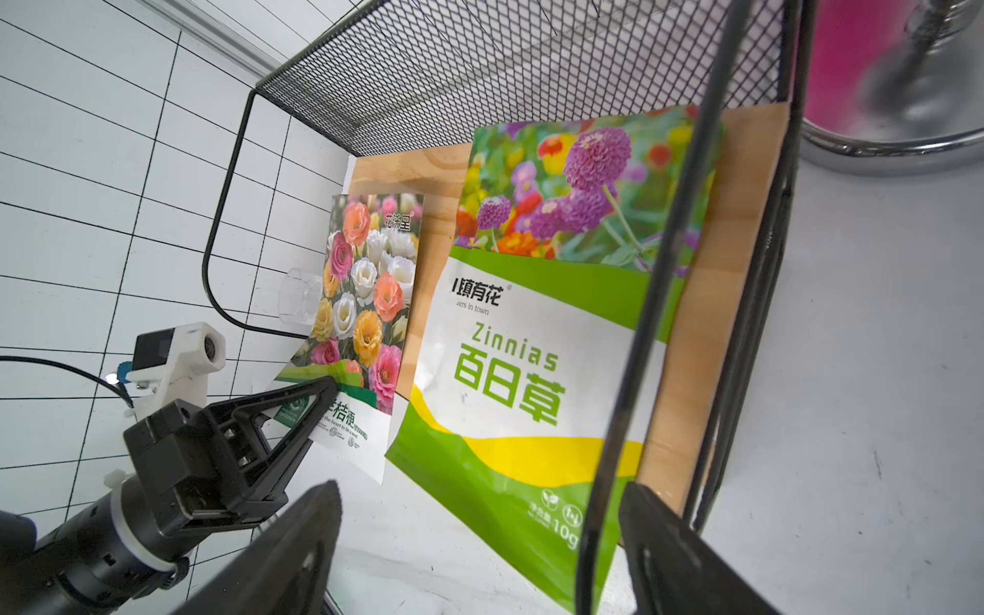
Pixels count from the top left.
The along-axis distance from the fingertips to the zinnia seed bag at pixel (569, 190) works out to 9.1 cm.
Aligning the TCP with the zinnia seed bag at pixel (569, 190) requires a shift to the right.
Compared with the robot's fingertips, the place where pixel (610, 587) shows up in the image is lower.
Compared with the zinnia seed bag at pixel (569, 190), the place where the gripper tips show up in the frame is lower.
